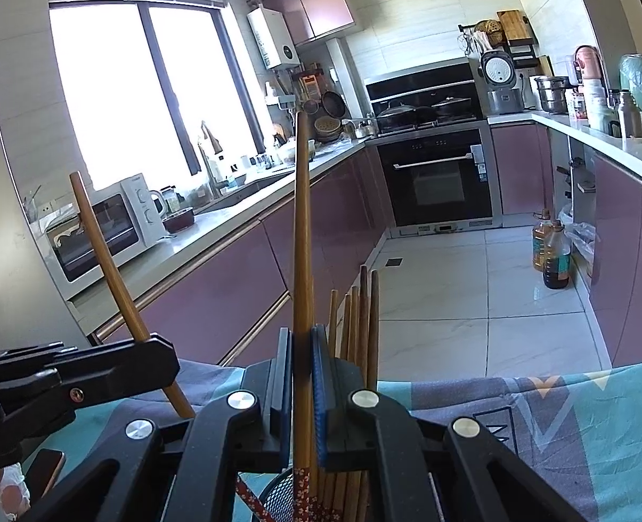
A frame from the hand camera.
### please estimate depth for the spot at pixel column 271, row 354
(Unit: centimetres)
It's 116.2 centimetres away.

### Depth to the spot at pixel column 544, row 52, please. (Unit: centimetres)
About 163.3 centimetres.

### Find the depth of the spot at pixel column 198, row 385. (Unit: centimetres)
42.3 centimetres.

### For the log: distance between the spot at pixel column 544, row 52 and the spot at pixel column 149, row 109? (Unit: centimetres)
~269.9 centimetres

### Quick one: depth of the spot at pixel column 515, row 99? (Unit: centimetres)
Approximately 174.5 centimetres.

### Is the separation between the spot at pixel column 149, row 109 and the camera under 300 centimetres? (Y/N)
Y.

